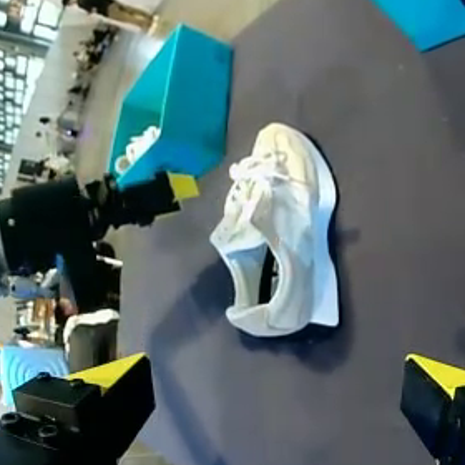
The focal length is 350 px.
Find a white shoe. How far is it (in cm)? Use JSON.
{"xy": [283, 195], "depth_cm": 39.4}
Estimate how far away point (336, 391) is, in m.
0.38
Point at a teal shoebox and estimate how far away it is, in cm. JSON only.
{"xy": [180, 95], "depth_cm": 60.0}
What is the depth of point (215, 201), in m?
0.65
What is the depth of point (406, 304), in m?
0.34
